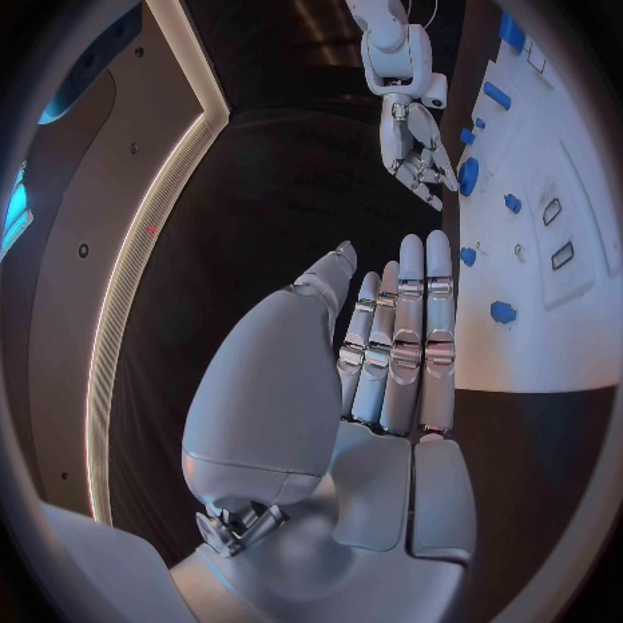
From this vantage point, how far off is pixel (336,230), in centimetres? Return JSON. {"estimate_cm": 68.7}
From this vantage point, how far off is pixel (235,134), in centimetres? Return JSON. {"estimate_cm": 87.8}
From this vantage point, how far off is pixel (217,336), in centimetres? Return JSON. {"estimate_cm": 63.6}
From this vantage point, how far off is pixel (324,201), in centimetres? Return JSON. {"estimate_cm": 71.8}
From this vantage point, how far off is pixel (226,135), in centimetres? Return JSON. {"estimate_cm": 88.6}
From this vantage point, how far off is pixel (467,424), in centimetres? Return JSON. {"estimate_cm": 15.0}
